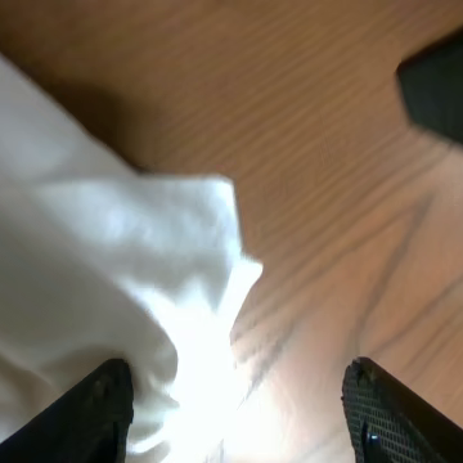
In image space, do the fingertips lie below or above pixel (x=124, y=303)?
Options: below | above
below
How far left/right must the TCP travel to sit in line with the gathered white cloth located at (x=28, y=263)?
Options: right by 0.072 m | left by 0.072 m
left by 0.072 m
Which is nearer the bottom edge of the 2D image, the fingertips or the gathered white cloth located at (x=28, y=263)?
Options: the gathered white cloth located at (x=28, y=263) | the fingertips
the fingertips
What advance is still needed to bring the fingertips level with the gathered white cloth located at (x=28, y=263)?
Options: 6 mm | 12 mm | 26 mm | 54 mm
54 mm
